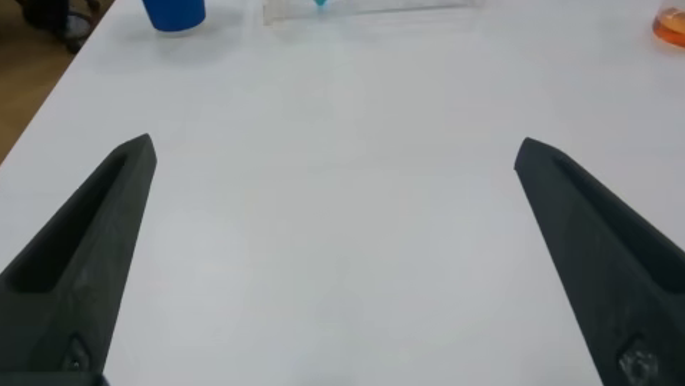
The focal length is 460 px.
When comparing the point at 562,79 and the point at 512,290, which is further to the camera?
the point at 562,79

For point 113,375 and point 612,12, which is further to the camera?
point 612,12

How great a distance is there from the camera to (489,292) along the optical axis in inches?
10.23

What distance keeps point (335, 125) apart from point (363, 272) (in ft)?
0.447

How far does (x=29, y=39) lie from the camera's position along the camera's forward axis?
2.004m

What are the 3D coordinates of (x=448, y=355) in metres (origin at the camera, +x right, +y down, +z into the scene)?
(0.051, 0.079, 0.236)

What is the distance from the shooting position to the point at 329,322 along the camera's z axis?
247 mm

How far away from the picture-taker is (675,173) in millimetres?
323

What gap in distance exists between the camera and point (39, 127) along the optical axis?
0.363 metres

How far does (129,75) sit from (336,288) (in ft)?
0.987

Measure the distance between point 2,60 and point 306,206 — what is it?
223.6 cm

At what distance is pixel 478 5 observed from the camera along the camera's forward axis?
0.503m

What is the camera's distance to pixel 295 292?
10.19 inches

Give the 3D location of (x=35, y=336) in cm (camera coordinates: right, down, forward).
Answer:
(-5.0, 2.4, 7.2)

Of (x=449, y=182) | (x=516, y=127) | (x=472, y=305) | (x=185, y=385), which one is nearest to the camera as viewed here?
(x=185, y=385)

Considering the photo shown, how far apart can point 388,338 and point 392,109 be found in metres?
0.196

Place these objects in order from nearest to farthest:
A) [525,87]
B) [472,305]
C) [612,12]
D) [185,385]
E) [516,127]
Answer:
[185,385]
[472,305]
[516,127]
[525,87]
[612,12]

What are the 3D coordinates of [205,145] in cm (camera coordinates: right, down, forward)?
(-10.6, -3.7, 34.5)

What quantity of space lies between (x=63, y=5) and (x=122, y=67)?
1780mm

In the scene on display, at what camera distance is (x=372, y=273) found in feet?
0.878

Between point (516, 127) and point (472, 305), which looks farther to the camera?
point (516, 127)

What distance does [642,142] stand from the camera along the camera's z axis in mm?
345

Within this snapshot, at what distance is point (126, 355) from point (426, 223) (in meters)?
0.186
